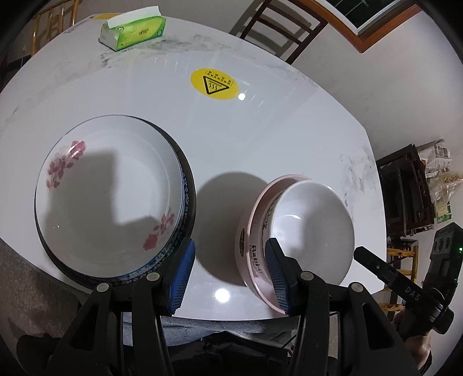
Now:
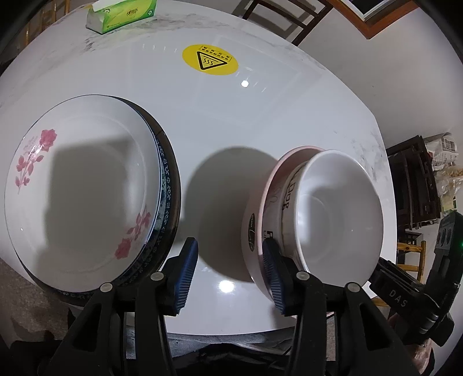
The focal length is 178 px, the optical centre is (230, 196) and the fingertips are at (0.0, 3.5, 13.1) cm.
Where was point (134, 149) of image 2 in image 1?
[157, 163]
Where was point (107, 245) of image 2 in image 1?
[134, 240]
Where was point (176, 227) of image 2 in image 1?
[192, 226]
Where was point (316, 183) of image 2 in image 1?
[295, 205]
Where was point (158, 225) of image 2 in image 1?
[179, 223]
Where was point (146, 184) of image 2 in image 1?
[169, 191]
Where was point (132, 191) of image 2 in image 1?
[156, 196]
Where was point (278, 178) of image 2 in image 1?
[262, 203]
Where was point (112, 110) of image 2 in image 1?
[138, 130]
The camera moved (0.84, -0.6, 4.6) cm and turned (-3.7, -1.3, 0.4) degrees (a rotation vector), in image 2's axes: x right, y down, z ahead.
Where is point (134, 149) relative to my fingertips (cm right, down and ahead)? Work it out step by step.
Match in image 1: (157, 163)
Lens distortion: too large to triangulate
Depth ≈ 13.5 cm
Right of the camera ≈ -8.4 cm
Down from the camera ≈ -4.0 cm
From the fingertips = (right, down, depth) - fingertips = (-8.4, -4.0, 13.5) - (0.0, 3.5, 13.1) = (-8.4, -7.5, 0.4) cm
Between the fingers? no
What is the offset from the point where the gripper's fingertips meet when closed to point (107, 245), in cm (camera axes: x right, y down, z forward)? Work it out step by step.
Match in image 1: (134, 240)
Lens distortion: too large to triangulate
Depth ≈ 12.2 cm
Right of the camera ≈ -10.6 cm
Down from the camera ≈ 4.3 cm
From the fingertips = (right, down, depth) - fingertips = (-10.6, 4.3, 12.2) - (0.0, 3.5, 13.1) = (-10.6, 0.8, -0.9) cm
Between the fingers? no
